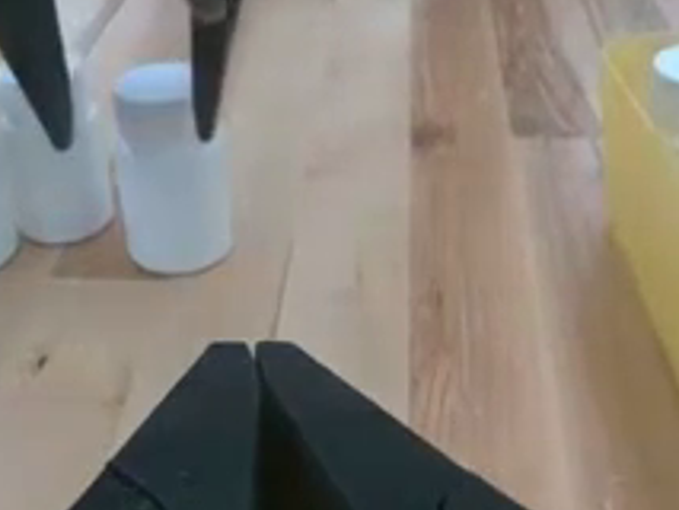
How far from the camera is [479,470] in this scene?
0.994 feet

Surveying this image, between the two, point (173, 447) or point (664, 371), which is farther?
point (664, 371)

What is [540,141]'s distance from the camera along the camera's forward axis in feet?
1.523

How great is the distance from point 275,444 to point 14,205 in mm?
328

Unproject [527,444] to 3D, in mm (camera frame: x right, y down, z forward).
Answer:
(51, 54, 312)

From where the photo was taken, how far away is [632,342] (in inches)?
13.80

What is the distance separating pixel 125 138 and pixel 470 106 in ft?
0.642

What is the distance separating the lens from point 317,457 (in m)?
0.080

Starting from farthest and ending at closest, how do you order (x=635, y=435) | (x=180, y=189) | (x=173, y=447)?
(x=180, y=189) → (x=635, y=435) → (x=173, y=447)

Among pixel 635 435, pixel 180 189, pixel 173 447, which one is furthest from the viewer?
pixel 180 189

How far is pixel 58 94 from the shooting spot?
1.068 feet

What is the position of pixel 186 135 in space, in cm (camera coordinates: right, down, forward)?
(-5.4, -4.1, 35.5)

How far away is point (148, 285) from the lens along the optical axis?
0.377 m

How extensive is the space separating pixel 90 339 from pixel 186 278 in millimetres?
46

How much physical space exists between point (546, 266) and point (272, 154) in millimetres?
136

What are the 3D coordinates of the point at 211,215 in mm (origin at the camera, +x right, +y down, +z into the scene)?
(-48, -15, 378)

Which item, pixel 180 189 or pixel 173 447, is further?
pixel 180 189

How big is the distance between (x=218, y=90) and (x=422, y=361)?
0.108 m

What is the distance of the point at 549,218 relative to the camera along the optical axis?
1.358 feet

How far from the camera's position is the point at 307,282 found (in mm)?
378

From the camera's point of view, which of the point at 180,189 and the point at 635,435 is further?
the point at 180,189

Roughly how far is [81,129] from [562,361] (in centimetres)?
18.8

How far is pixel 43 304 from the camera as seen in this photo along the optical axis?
1.205 ft
